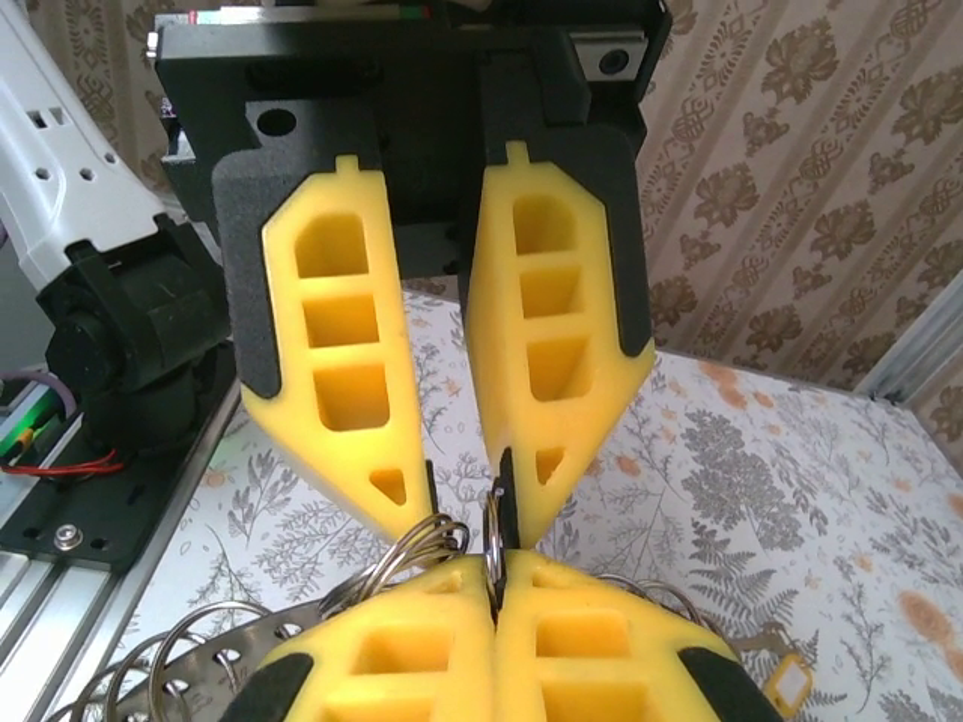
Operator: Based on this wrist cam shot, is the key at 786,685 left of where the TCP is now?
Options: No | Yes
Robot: No
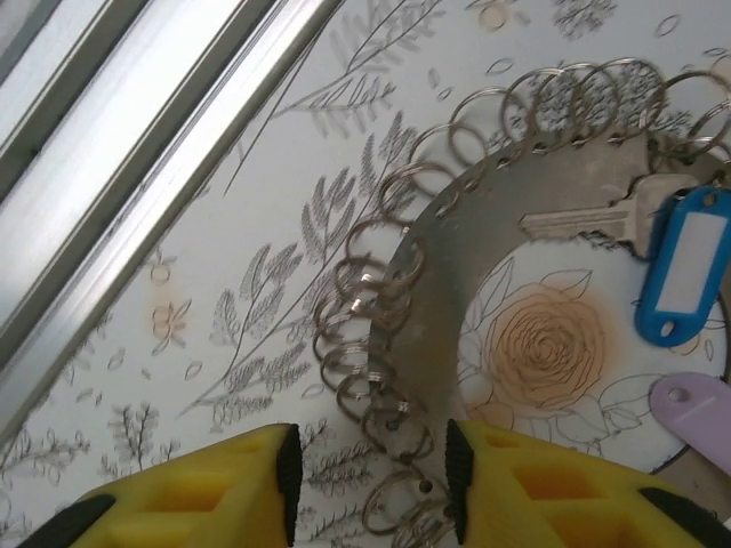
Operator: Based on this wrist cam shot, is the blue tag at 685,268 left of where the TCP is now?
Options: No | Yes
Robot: No
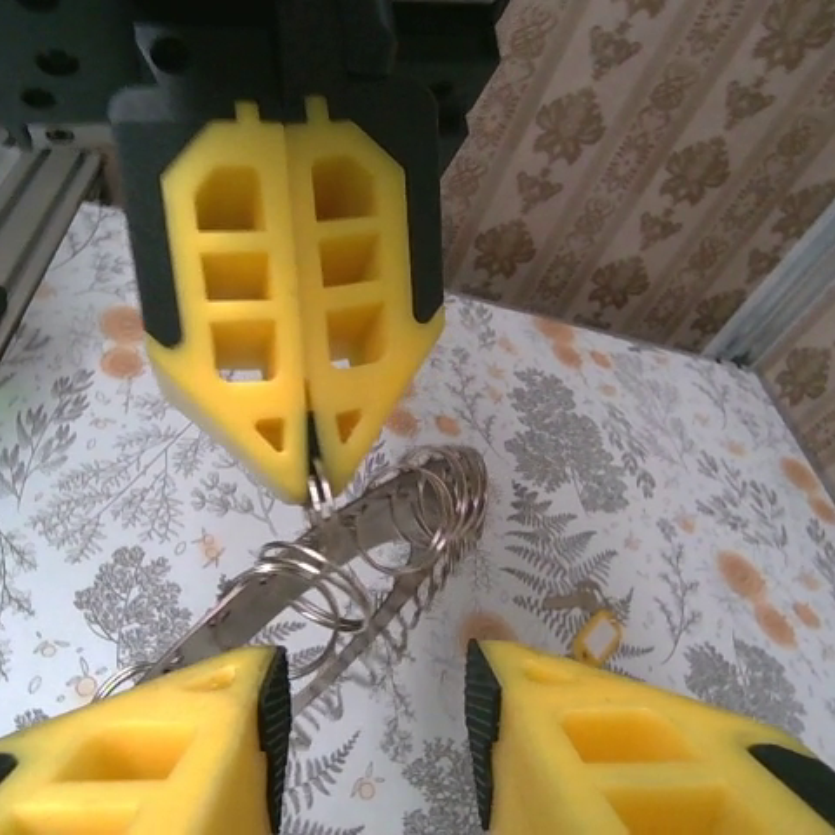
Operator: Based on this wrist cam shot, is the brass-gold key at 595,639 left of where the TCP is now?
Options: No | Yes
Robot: No
